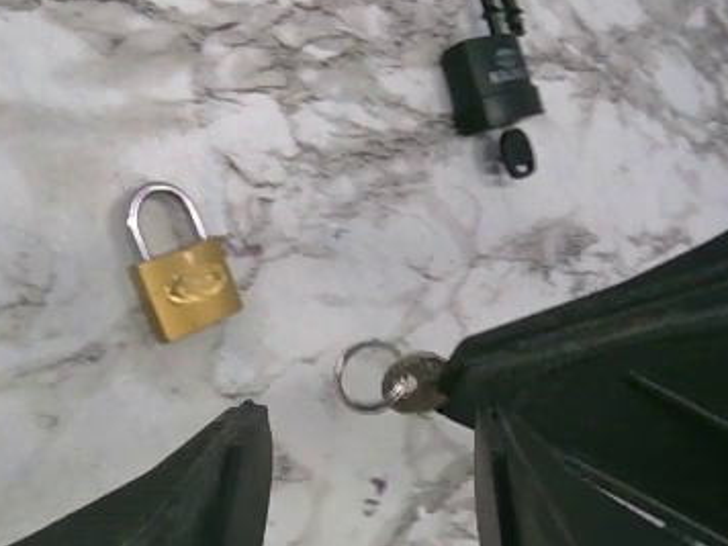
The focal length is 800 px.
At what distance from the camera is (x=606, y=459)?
0.539ft

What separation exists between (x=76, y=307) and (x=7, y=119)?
0.222 ft

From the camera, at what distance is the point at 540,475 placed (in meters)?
0.10

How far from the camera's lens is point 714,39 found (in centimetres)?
70.5

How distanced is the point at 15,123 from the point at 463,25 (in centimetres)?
26.4

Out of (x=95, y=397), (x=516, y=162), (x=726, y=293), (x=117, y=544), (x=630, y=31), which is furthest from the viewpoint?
(x=630, y=31)

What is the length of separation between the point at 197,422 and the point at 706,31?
1.928 ft

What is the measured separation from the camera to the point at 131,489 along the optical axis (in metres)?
0.10

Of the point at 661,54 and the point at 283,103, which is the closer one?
the point at 283,103

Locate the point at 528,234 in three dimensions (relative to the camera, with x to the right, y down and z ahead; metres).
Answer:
(0.099, -0.023, 0.481)

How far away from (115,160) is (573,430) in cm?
21.3

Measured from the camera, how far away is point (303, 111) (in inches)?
14.67

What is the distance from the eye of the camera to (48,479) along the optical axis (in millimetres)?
275

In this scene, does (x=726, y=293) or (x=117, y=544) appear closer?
(x=117, y=544)

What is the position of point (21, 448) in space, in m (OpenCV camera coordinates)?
(-0.115, 0.059, 0.271)

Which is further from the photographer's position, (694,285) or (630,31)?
(630,31)

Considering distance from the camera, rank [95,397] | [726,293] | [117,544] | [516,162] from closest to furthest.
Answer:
[117,544], [726,293], [95,397], [516,162]

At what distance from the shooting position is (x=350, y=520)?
0.36 meters

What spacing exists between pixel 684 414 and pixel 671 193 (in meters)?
0.49

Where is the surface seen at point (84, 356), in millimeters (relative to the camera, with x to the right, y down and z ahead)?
(-99, 30, 290)

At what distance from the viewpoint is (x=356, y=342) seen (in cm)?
37.7

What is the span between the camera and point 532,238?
484 mm

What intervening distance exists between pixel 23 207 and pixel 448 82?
24.1cm
